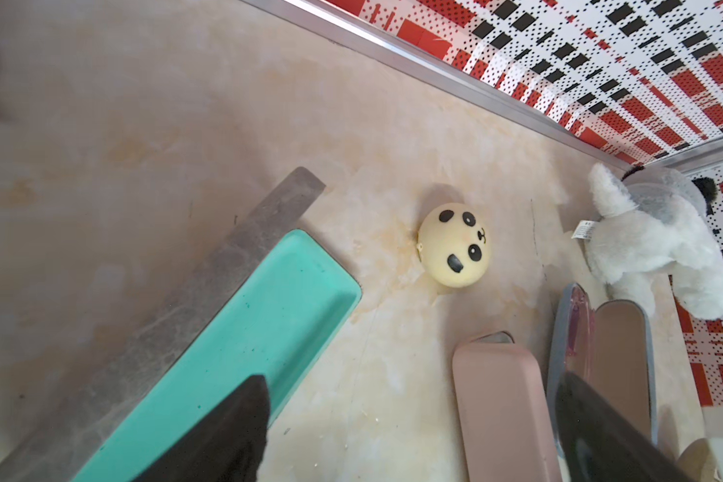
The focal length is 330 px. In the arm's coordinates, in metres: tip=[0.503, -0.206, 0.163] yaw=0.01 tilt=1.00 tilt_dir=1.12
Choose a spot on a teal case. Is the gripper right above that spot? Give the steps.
Teal case: pixel (250, 335)
Where the gripper would land: (280, 369)
Offset right in the picture ≈ -0.019 m
Offset up in the picture ≈ 0.017 m
Picture right, in the arm's axes = (cos(yaw), sin(yaw)) = (cos(0.01), sin(0.01)) = (1.000, 0.010)
Picture up, in the arm's axes = (-sin(yaw), cos(yaw)) = (-0.010, 1.000)
Move = offset right * picture right + offset up * picture up = -0.019 * (1.000, 0.010) + 0.017 * (-0.010, 1.000) = (-0.019, 0.017) m
New position = tip + move = (0.503, -0.206) + (-0.019, 0.017) = (0.484, -0.189) m
Length of the move = sqrt((-0.019)^2 + 0.017^2) = 0.025 m
Lined up (within 0.02 m)? 0.025 >= 0.02, so no
